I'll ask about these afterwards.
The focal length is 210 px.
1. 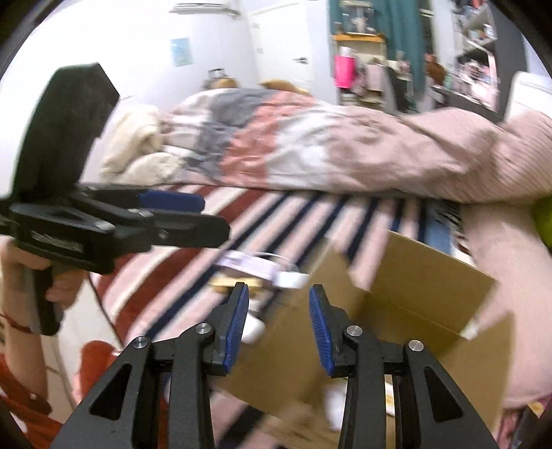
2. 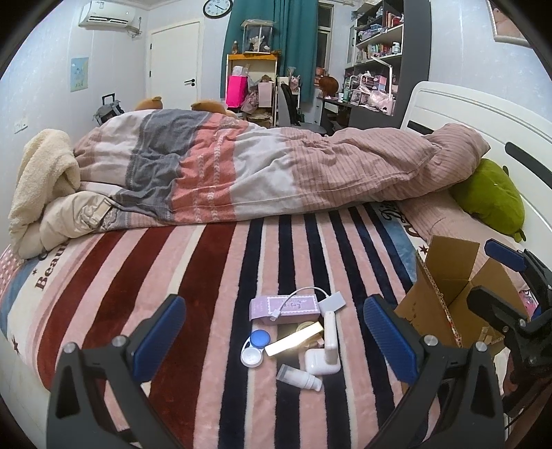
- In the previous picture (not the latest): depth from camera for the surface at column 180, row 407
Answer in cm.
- Approx. 3.8 centimetres
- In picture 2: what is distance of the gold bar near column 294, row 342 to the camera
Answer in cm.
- Approx. 26.8 centimetres
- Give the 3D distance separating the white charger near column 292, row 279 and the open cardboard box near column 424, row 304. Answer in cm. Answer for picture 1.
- Approx. 21.2 centimetres
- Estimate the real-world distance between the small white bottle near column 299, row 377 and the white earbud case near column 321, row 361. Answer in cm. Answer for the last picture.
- Approx. 4.2 centimetres
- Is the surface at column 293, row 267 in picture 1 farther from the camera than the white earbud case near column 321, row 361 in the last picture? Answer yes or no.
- Yes
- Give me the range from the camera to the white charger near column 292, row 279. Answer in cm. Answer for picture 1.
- Approx. 33.6 centimetres
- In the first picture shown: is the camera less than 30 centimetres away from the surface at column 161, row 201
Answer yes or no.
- Yes
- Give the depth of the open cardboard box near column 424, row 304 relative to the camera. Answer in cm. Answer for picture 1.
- Approx. 16.0 centimetres
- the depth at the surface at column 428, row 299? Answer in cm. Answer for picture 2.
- Approx. 19.8 centimetres
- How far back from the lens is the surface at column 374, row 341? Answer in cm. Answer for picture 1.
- Approx. 6.7 centimetres
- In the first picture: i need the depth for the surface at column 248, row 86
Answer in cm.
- Approx. 263.4 centimetres
